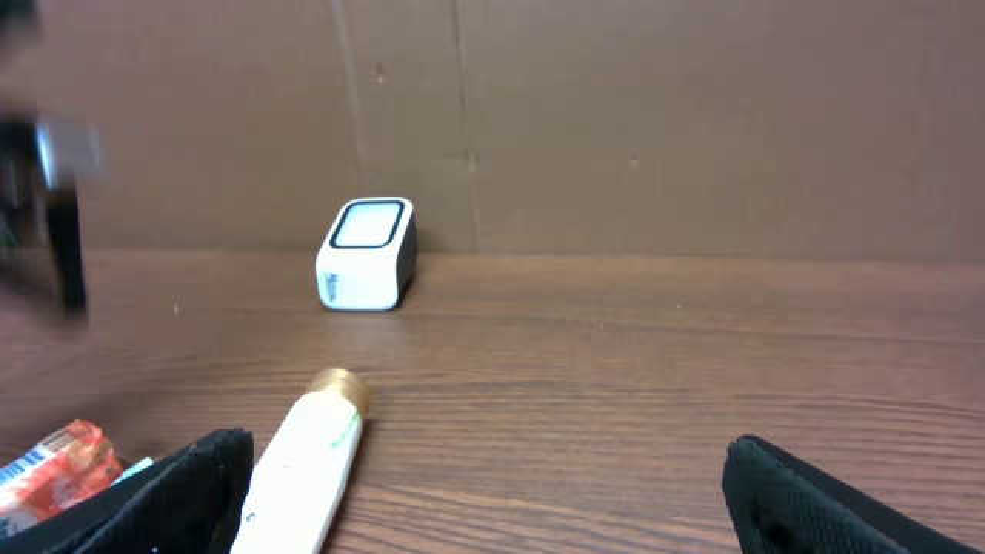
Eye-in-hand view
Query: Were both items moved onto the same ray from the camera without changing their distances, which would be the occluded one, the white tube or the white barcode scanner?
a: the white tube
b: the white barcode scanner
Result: b
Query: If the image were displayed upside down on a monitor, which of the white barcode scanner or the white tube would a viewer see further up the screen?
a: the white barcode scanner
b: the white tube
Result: b
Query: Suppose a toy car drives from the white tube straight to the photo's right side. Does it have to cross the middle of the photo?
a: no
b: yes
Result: b
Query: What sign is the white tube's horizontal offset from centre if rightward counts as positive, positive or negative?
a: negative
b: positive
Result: a
